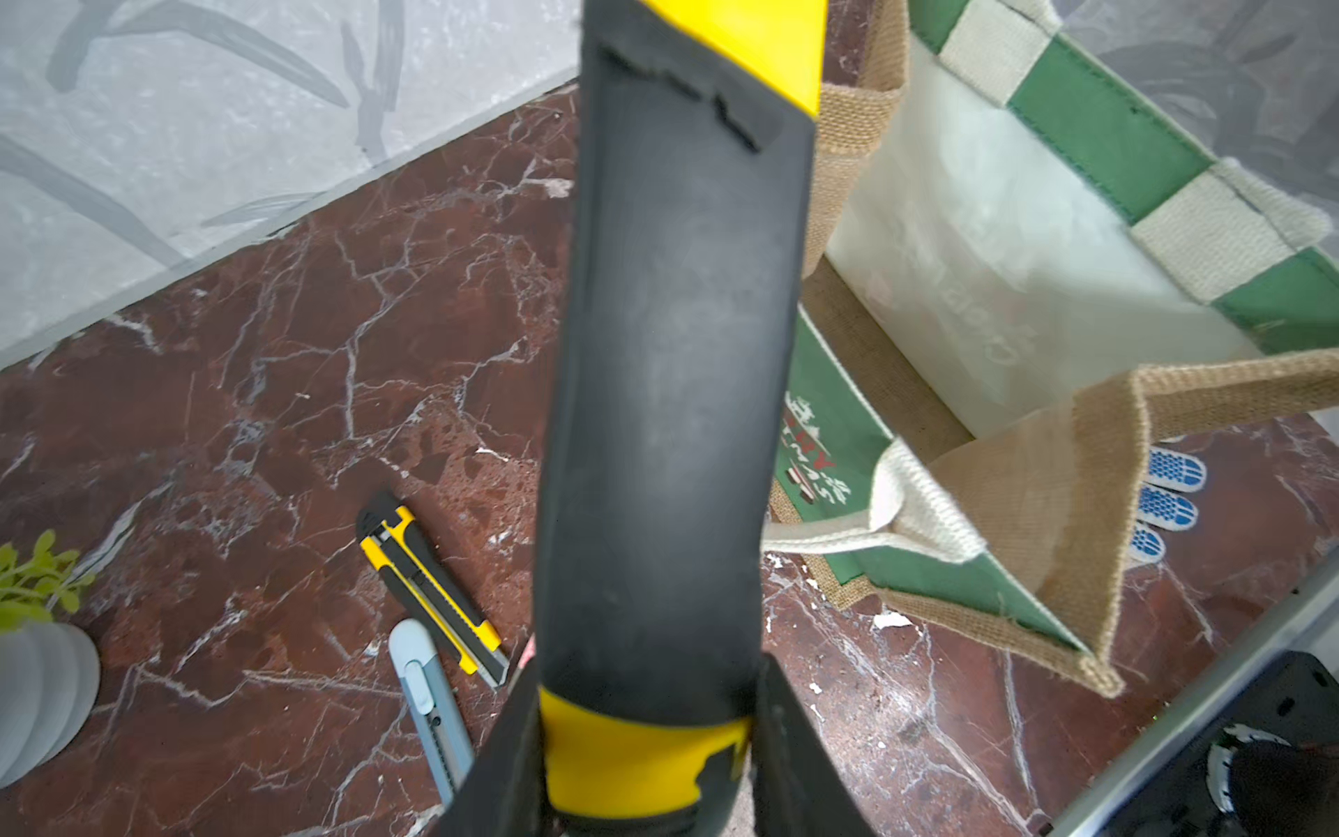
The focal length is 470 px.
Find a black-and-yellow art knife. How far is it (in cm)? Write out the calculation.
Location: (397, 547)
Endpoints: (367, 505), (497, 687)
Size in pixels = sqrt((497 - 367)^2 + (687 - 505)^2) = 224 px
Physical size: about 15.8 cm
Depth = focal length * physical size / size in pixels = 470 * 15.8 / 224 = 33.2 cm
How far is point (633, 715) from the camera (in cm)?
7.0
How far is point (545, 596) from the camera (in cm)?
6.7
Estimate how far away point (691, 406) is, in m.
0.06
